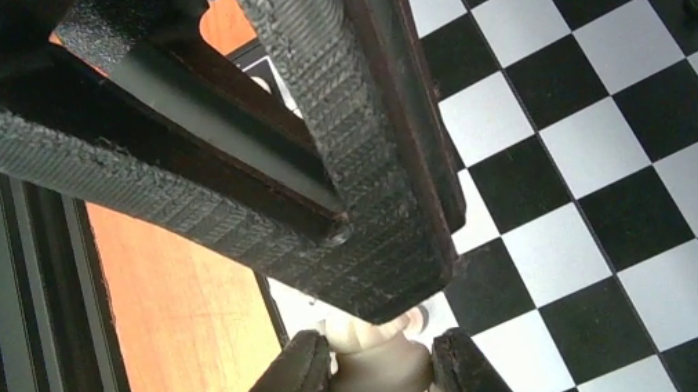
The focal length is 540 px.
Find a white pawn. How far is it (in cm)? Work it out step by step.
Location: (384, 370)
Opposite edges: (338, 368), (427, 354)
Apparent span = sqrt((427 - 338)^2 + (368 - 354)^2) = 90 px
Real span: about 1.4 cm
Distance = focal length * real span / apparent span = 540 * 1.4 / 90 = 8.4 cm
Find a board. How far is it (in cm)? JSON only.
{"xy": [636, 287], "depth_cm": 20.3}
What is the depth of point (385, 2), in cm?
7.7
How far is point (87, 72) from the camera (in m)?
0.07
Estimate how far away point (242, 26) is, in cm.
29.4
